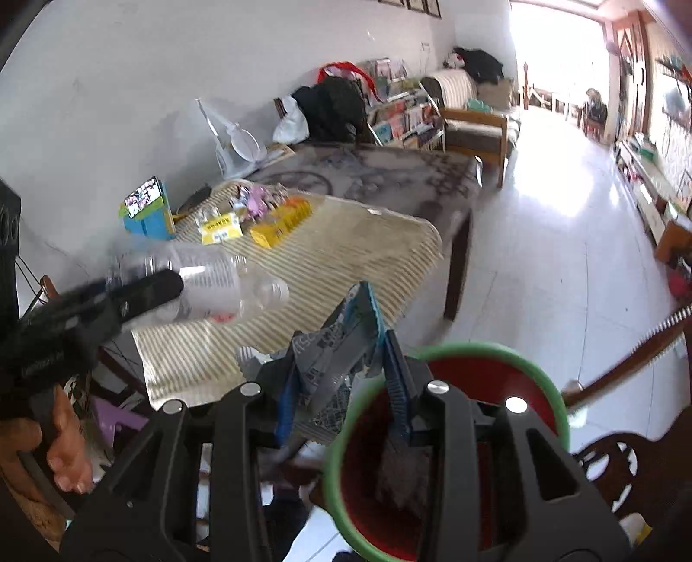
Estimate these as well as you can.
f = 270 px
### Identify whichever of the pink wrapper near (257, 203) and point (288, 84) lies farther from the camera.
Point (288, 84), it's more distant.

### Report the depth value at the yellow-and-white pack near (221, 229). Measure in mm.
About 572 millimetres from the camera.

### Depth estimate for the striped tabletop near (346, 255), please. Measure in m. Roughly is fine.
It's about 0.46 metres away.

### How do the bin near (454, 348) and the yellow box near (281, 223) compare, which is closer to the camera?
Pretty sure it's the bin.

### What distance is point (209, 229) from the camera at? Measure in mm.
574 millimetres or so.

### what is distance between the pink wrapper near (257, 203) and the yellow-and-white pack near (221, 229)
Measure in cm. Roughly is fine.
Straight line: 11 centimetres.

